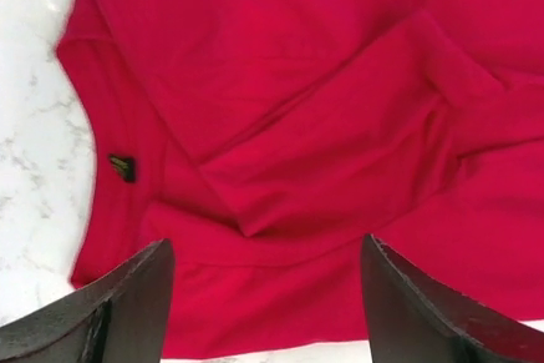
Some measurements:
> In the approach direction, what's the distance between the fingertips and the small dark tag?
Roughly 12.2 centimeters ahead of the tips.
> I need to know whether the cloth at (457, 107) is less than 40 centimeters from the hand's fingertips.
yes
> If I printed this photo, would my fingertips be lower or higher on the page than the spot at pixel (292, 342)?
The fingertips are higher in the photo.
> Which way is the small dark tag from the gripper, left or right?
I'm going with left.
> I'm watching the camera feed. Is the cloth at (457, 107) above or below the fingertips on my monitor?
The cloth at (457, 107) appears above the fingertips in the 2D image.
